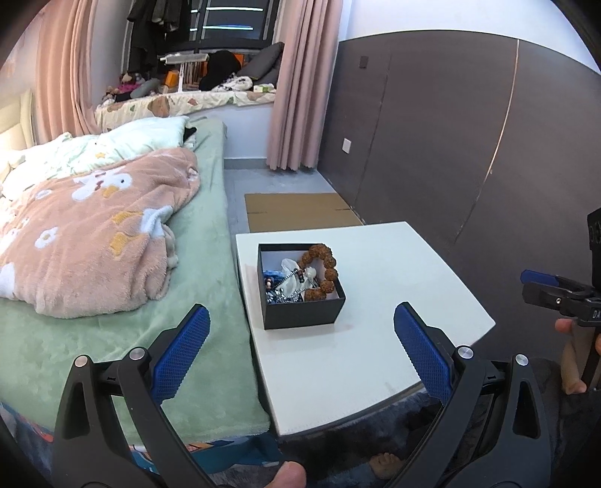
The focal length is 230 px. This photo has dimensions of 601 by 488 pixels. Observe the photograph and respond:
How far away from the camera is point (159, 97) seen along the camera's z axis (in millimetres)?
1258

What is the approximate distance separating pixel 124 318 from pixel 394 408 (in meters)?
0.79

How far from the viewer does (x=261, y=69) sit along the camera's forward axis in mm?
1556

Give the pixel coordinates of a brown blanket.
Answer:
[86,233]

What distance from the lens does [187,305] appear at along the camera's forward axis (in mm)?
311

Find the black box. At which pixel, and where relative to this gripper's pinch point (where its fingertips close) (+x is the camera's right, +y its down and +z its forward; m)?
(301, 315), offset (0.000, 0.065, 0.166)

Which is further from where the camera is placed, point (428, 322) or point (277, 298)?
point (428, 322)

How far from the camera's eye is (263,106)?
1580 mm

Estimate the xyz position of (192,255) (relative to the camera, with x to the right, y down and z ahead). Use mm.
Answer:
(-201, 28, 396)

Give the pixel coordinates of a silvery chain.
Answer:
[287,280]

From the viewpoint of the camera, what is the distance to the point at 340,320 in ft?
1.10

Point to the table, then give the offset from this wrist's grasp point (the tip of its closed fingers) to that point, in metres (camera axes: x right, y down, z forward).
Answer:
[394,349], offset (0.141, 0.128, 0.168)

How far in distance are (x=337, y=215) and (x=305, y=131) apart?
76.9 centimetres

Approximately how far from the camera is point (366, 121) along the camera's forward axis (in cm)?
126.3

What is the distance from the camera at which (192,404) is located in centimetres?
19.8

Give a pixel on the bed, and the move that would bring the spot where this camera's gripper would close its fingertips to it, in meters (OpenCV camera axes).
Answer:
[135,328], offset (-0.243, 0.094, 0.126)

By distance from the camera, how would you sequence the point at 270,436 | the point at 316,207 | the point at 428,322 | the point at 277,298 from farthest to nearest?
the point at 316,207 > the point at 428,322 > the point at 277,298 > the point at 270,436

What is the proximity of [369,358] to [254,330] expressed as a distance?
0.544 feet

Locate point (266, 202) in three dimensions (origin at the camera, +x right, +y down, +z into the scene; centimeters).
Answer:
(-22.3, -25.1, 147.5)

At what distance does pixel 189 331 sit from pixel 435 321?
40.0cm

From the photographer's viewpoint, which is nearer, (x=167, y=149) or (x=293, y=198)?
(x=167, y=149)

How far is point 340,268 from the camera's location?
1.402 feet
